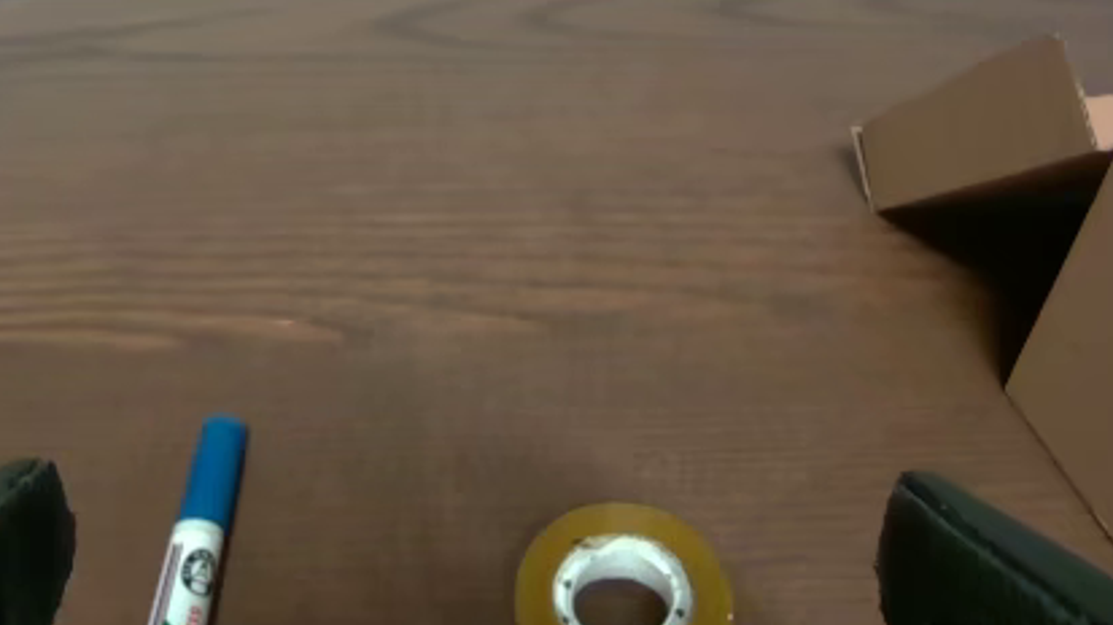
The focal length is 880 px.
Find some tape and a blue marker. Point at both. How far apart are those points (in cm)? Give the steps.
Tape: pixel (613, 540), depth: about 23.8 cm
Blue marker: pixel (195, 523), depth: about 25.4 cm
Difference in the image plane: about 11.9 cm
Depth difference = 25.4 - 23.8 = 1.6 cm
Total distance = sqrt(difference in the image plane^2 + depth difference^2) = sqrt(11.9^2 + 1.6^2) = 12.0 cm
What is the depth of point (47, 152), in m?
0.443
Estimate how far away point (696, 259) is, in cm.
35.3
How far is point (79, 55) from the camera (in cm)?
52.6
